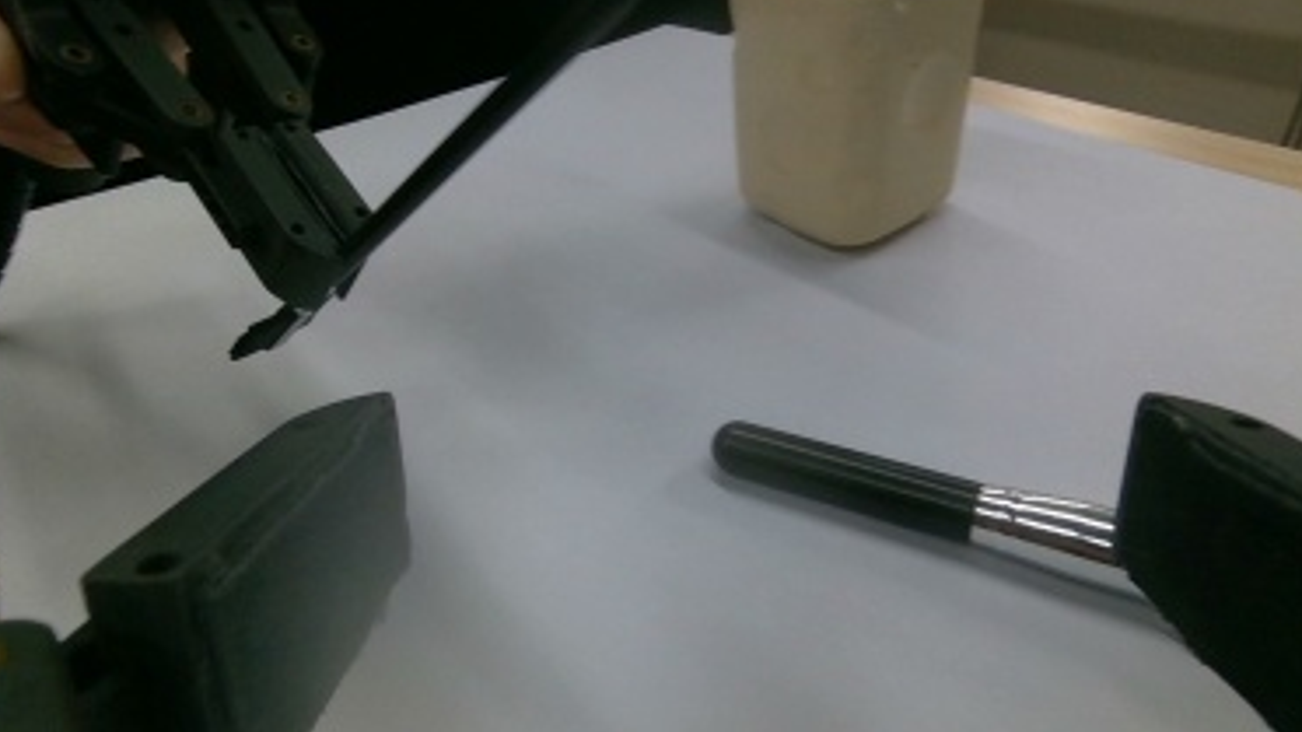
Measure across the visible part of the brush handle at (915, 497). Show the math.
Real span ≈ 1.6 cm
Opposite edges: (909, 526), (923, 468)
Span in pixels = √((923 − 909)² + (526 − 468)²) = 60 px
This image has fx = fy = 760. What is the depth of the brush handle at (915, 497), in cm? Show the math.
Depth = focal length × real span / span in pixels = 760 × 1.6 / 60 = 20.3 cm
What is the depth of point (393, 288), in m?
0.341
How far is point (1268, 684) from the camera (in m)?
0.073
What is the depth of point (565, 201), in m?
0.398
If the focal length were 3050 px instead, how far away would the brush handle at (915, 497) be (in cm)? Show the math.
Depth = focal length × real span / span in pixels = 3050 × 1.6 / 60 = 81.3 cm
